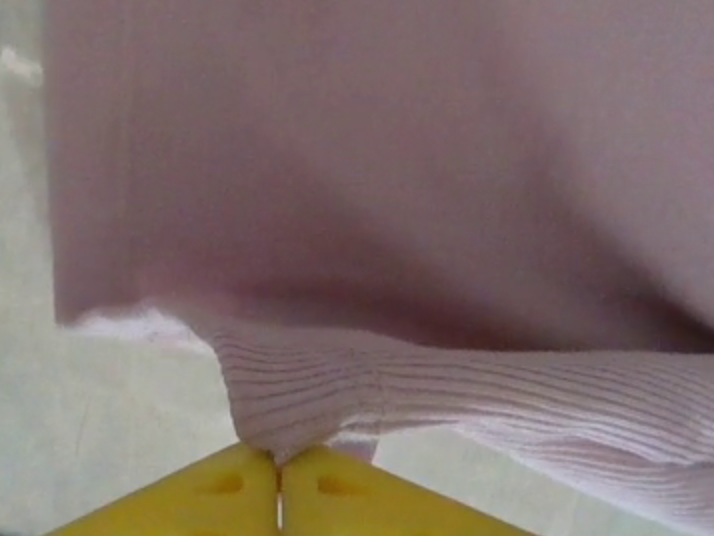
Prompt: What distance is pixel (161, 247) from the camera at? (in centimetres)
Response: Roughly 16.4 centimetres.

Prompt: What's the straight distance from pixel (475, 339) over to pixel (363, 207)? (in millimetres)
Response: Roughly 47 millimetres.

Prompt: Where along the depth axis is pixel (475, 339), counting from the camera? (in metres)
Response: Roughly 0.192 metres.

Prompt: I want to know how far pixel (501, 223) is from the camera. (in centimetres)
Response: Roughly 17.5 centimetres.

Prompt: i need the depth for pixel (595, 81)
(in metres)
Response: Roughly 0.158 metres.

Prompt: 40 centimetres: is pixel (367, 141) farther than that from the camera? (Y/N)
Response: N.

